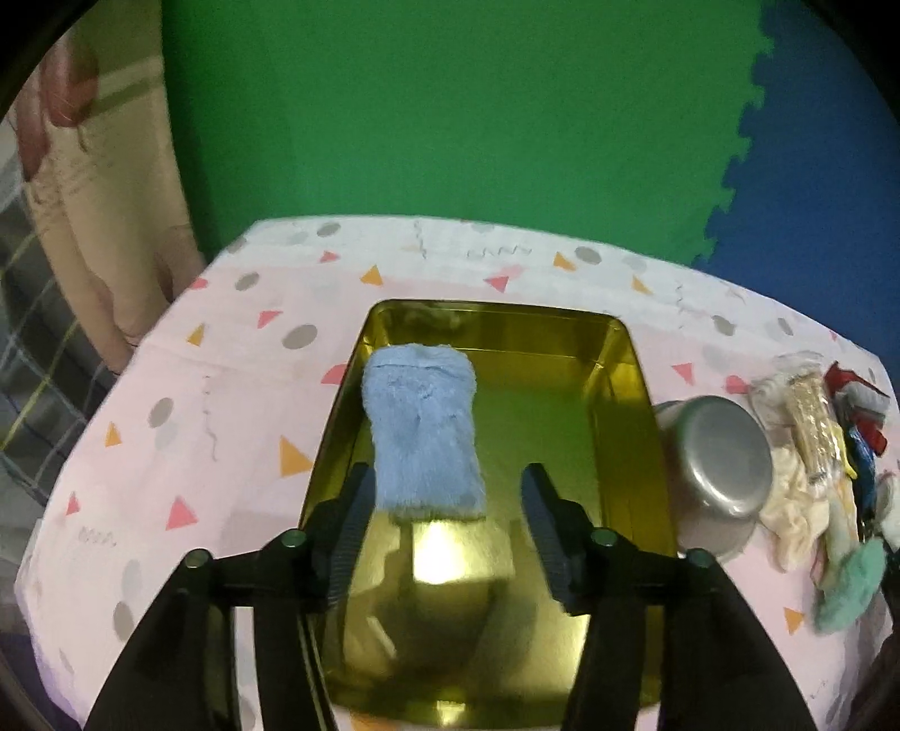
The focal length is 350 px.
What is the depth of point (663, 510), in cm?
14.0
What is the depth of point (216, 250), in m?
0.506
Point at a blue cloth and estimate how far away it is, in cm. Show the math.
Position in the image: (417, 389)
Edge pixels: (372, 437), (473, 428)
Size in pixels = sqrt((473 - 372)**2 + (437 - 428)**2) = 101 px
True size ~ 5.6 cm
Distance = focal length * true size / size in pixels = 350 * 5.6 / 101 = 19.4 cm
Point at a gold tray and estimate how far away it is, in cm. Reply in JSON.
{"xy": [451, 630], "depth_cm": 14.8}
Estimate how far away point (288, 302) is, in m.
0.304
